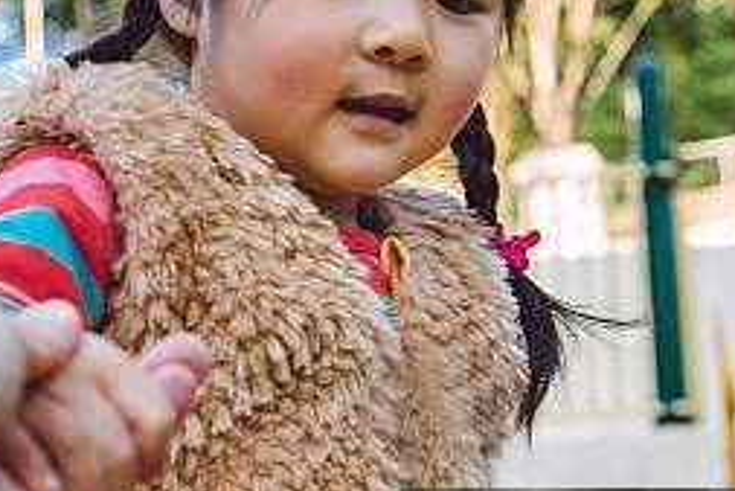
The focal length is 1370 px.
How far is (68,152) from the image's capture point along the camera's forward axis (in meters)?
0.99

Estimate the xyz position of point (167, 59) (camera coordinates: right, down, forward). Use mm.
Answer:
(-177, -163, 1213)

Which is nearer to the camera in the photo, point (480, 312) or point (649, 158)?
point (480, 312)

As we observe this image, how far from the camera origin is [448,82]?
112 centimetres

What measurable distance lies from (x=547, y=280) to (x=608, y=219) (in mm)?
601

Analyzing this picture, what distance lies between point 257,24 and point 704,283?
28.5 feet

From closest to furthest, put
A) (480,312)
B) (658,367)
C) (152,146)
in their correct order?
(152,146)
(480,312)
(658,367)

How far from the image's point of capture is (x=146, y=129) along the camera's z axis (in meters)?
1.01

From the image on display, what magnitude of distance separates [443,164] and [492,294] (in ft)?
1.07

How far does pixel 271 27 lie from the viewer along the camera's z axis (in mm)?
1081

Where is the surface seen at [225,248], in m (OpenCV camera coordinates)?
(-0.10, 0.00, 0.99)

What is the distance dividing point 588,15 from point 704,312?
8.34 meters

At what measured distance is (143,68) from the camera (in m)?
1.09

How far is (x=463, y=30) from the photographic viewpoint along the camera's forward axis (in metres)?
1.14

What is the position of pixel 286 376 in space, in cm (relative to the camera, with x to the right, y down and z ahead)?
(-6, 9, 98)

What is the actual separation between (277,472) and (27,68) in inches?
14.9

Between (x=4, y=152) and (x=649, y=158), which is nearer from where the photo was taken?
(x=4, y=152)

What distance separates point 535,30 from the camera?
623 inches

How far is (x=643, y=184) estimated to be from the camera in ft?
19.4

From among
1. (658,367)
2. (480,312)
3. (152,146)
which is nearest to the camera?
(152,146)

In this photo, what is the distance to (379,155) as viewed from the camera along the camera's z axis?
3.67 feet

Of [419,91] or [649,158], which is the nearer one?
[419,91]

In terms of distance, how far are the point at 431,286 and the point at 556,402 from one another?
5.17 meters
